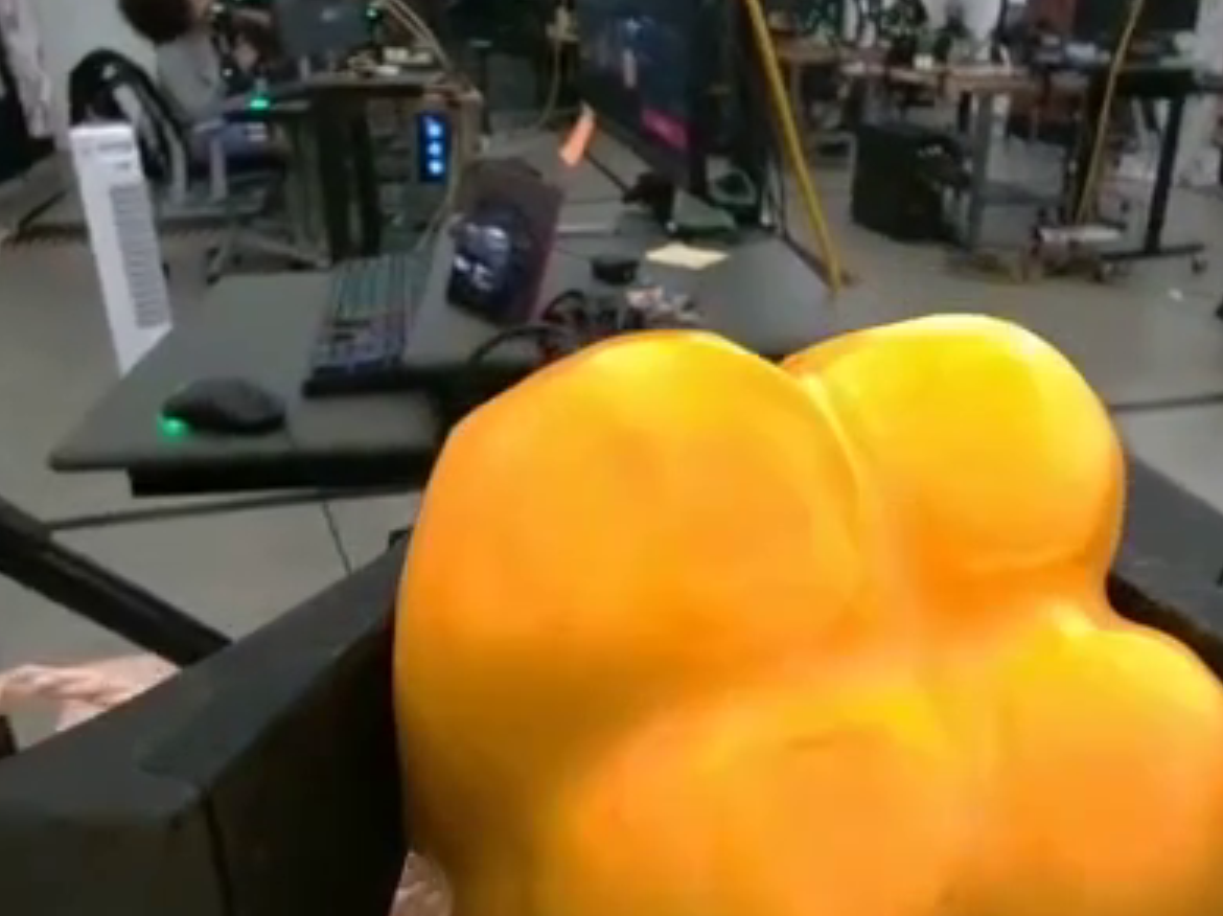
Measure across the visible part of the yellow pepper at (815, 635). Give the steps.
Actual span ≈ 6.0 cm
Edges: (396, 635), (1168, 635)
Span in pixels = 1168 − 396 = 772 px
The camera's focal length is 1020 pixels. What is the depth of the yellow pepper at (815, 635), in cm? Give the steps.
Depth = focal length × actual span ÷ span in pixels = 1020 × 6.0 ÷ 772 = 7.9 cm
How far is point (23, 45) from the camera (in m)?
4.68
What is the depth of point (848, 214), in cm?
567.2
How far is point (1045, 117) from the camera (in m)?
5.13
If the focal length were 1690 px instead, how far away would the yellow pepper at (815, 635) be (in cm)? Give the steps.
Depth = focal length × actual span ÷ span in pixels = 1690 × 6.0 ÷ 772 = 13.1 cm
